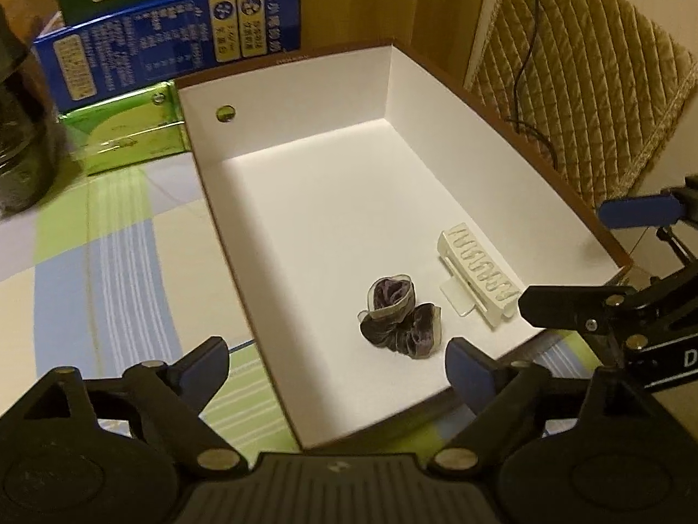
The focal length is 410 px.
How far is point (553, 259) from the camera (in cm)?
30.2
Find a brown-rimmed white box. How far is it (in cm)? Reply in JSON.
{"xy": [292, 170], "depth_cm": 43.2}
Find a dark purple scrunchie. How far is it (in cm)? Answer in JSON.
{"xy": [398, 320], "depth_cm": 27.9}
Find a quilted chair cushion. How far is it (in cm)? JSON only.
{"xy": [581, 78], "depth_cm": 58.0}
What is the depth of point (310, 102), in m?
0.431
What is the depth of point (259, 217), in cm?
39.1
